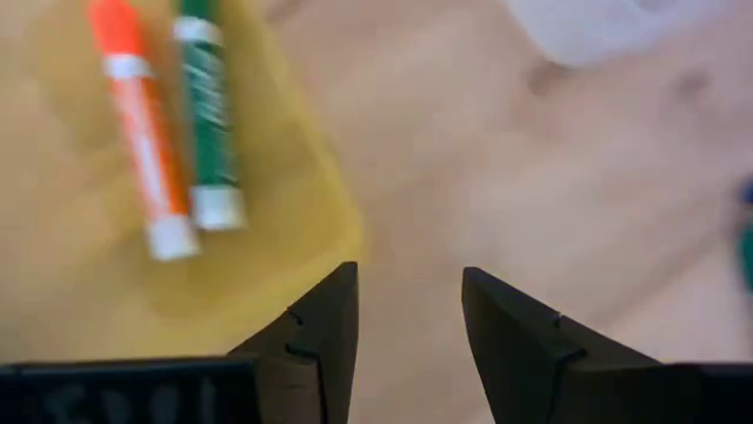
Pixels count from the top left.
**Splitting the image down the middle, would the left piece hold less or more of the green marker at column 215, row 193 than the right piece?
A: more
B: less**
A

**If the camera panned right, would the orange marker at column 173, row 243's distance from the centre of the view grow?
A: yes
B: no**
A

**Should a hand pushing the green marker at column 215, row 193 toward the gripper rest on its left side, camera's view?
A: yes
B: no**
A

**Assuming x increases rightward, does the orange marker at column 173, row 243 have a smaller x-coordinate than the image's centre pixel?
A: no
B: yes**
B

